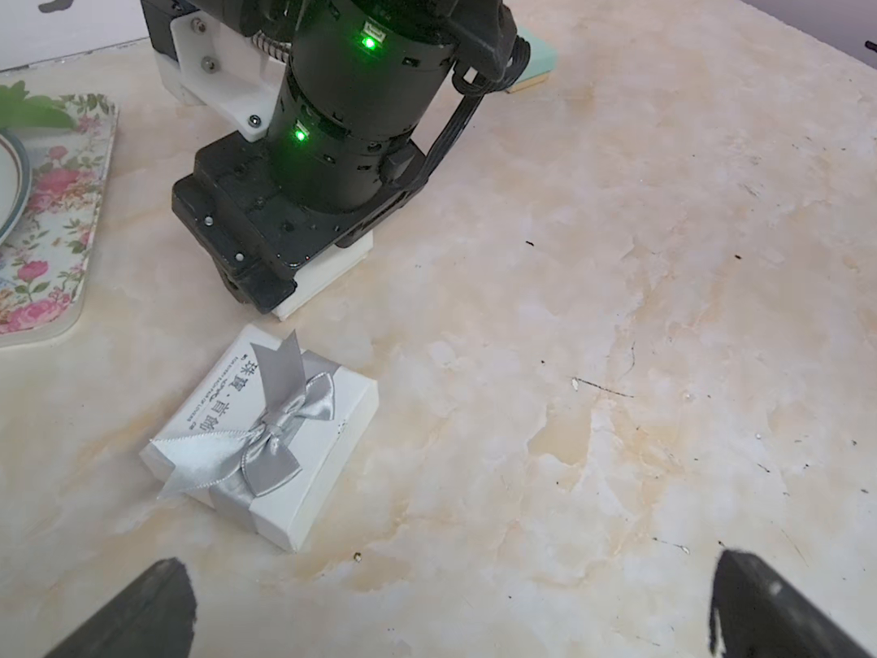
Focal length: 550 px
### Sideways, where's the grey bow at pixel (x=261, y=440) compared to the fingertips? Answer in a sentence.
To line the gripper up with the grey bow at pixel (x=261, y=440), it needs to move 7.9 centimetres left.

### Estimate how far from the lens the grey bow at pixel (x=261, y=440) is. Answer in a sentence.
The distance from the camera to the grey bow at pixel (x=261, y=440) is 23.1 centimetres.

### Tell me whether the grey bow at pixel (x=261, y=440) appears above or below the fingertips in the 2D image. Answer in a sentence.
In the 2D image, the grey bow at pixel (x=261, y=440) is above the fingertips.

